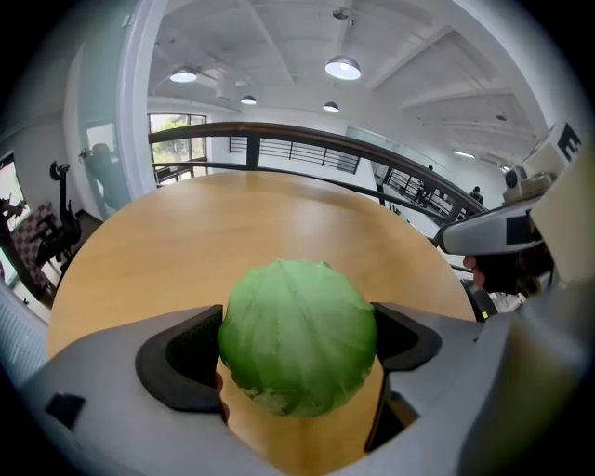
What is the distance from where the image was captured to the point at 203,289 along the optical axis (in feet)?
0.494

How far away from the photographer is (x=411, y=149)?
4.531 m

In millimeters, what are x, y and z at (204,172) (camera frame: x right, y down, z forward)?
(-3504, -2468, 4476)

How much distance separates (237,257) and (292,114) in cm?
617.0

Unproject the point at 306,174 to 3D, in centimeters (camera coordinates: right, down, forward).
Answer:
(4.6, -33.4, 70.2)

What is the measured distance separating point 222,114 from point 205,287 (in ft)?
22.996

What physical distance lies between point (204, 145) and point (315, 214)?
254.83 inches

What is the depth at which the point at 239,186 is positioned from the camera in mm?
434

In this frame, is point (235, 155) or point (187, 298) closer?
point (187, 298)

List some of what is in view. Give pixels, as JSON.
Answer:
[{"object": "cabbage", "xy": [297, 337]}]

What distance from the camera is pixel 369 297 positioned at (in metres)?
0.180

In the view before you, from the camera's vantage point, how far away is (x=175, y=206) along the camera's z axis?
0.285m

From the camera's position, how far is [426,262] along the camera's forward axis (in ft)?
0.886

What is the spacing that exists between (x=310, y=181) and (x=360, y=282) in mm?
512

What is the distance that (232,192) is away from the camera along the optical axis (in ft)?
1.260

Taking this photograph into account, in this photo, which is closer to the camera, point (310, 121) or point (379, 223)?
point (379, 223)

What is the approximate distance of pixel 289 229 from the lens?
28.3cm

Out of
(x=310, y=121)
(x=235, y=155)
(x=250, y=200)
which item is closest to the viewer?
(x=250, y=200)
